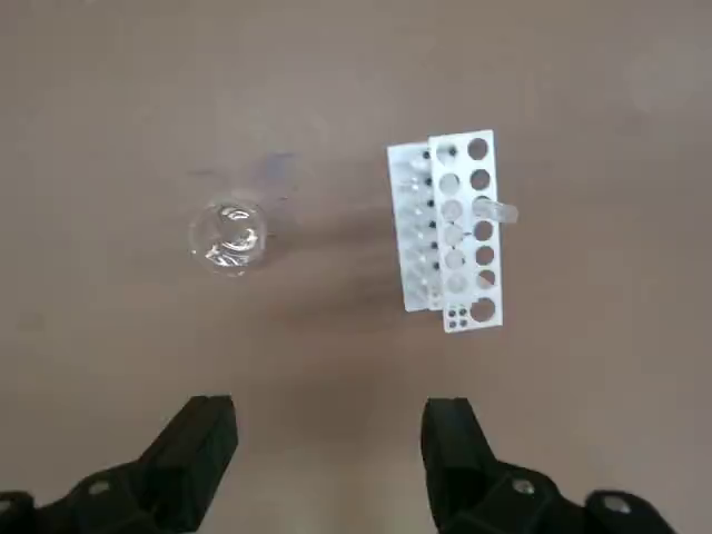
Can you measure the bench at (134,101) to the spot at (198,73)? Answer in m. Number only.
0.081
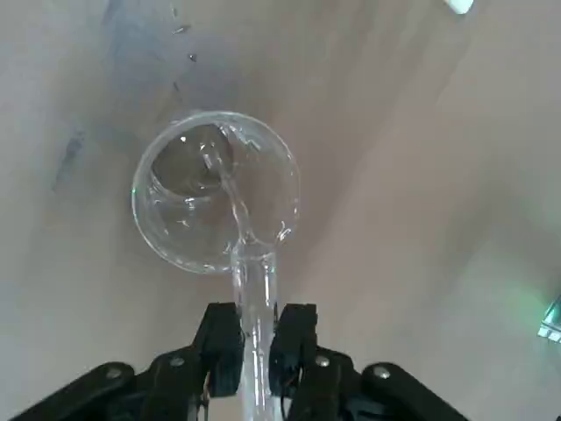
Can you measure the spot at (168,132) to the spot at (74,67)? Answer in m. Number only.
0.063
